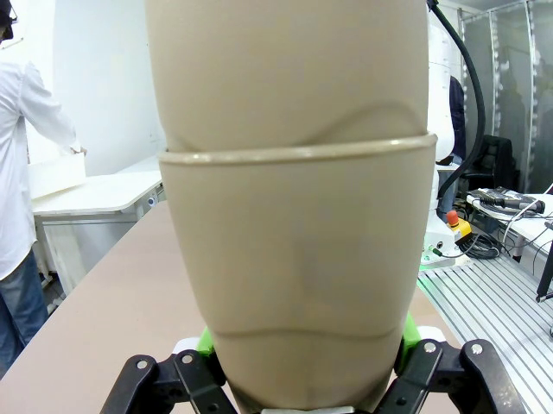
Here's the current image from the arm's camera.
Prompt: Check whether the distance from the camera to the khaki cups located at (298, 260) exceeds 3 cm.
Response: yes

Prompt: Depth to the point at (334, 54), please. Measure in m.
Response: 0.050

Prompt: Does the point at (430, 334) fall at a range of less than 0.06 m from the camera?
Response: no

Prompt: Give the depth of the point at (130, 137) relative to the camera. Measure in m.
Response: 2.741

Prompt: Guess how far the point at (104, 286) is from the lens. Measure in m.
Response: 0.495

